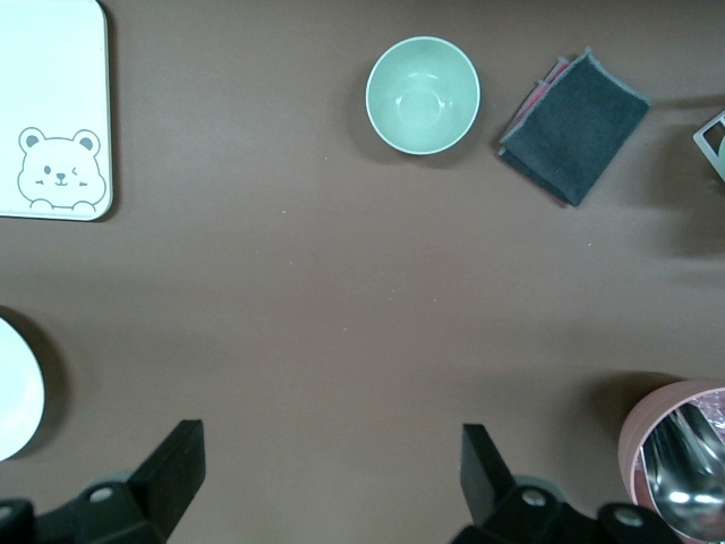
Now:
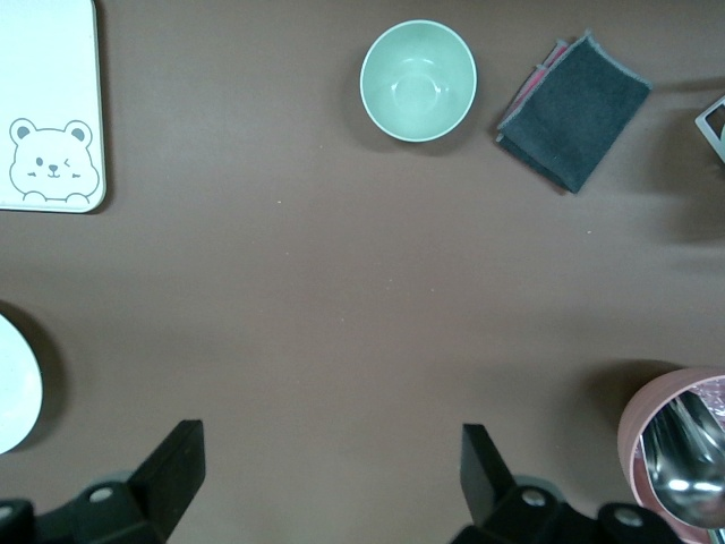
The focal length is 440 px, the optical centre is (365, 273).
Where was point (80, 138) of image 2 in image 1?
[89, 147]
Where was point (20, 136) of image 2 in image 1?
[29, 145]
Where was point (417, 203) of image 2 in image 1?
[420, 214]
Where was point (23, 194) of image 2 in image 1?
[30, 201]
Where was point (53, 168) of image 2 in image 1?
[61, 176]
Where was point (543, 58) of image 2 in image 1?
[544, 74]
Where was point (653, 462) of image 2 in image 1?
[653, 475]
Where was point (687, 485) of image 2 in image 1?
[687, 498]
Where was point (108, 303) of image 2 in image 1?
[112, 310]
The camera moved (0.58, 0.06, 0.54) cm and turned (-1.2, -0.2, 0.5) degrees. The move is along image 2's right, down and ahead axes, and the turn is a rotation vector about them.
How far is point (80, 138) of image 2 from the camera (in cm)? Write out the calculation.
Match in image 1: (89, 147)
Lens distortion: small
Without the rotation = (89, 147) rotated by (1.2, 0.2, -0.5) degrees = (88, 140)
Parallax in x = 88 - 80 = 8 px, too small to triangulate
Estimated depth ≈ 53.5 cm
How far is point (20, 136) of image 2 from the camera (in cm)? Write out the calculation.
Match in image 1: (29, 145)
Lens distortion: small
Without the rotation = (29, 145) rotated by (1.2, 0.2, -0.5) degrees = (28, 138)
Parallax in x = 28 - 20 = 8 px, too small to triangulate
Estimated depth ≈ 53.8 cm
